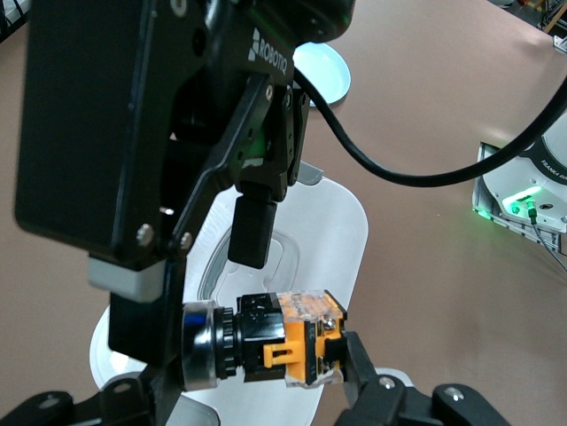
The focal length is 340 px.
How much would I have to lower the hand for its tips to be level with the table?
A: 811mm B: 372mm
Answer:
B
